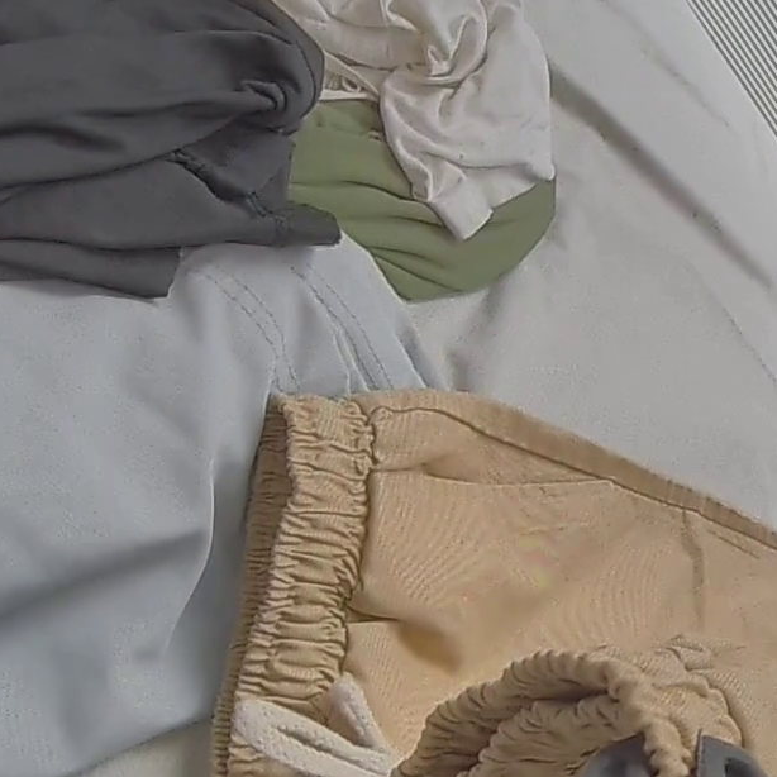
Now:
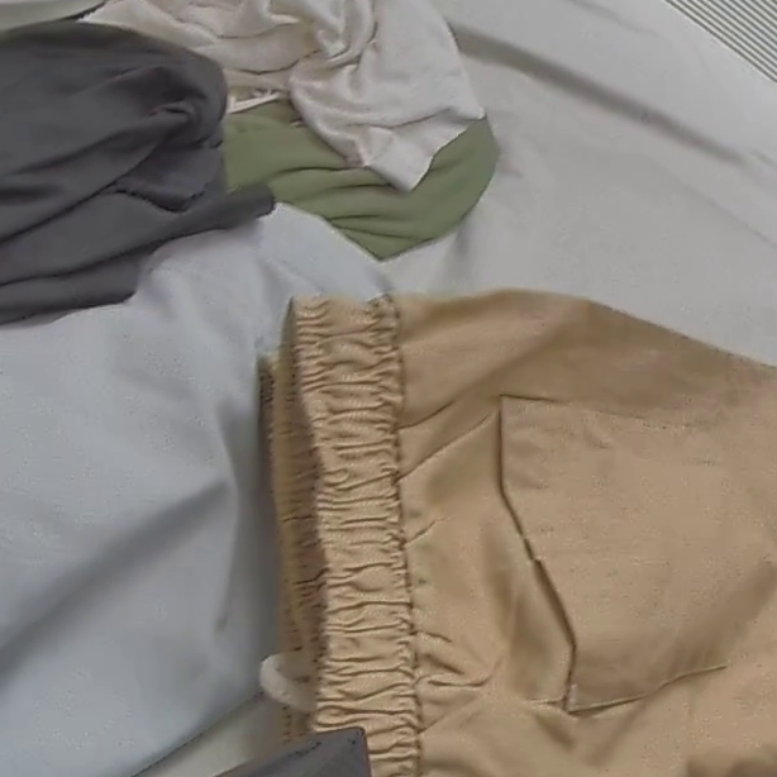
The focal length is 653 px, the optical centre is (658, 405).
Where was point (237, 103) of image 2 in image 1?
[325, 92]
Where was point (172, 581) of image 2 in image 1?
[124, 614]
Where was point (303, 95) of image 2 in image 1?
[391, 106]
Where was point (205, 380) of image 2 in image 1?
[212, 415]
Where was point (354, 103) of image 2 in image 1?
[438, 131]
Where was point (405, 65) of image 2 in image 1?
[499, 106]
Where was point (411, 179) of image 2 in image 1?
[467, 228]
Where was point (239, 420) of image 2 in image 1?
[233, 468]
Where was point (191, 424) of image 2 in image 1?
[185, 461]
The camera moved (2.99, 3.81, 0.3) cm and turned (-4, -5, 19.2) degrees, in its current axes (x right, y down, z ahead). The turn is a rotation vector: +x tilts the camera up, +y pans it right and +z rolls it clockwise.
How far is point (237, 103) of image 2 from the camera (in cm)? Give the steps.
Match in image 1: (325, 92)
Lens distortion: too large to triangulate
Estimated depth ~ 26.3 cm
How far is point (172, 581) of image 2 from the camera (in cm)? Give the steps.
Match in image 1: (124, 614)
Lens distortion: too large to triangulate
Estimated depth ~ 15.3 cm
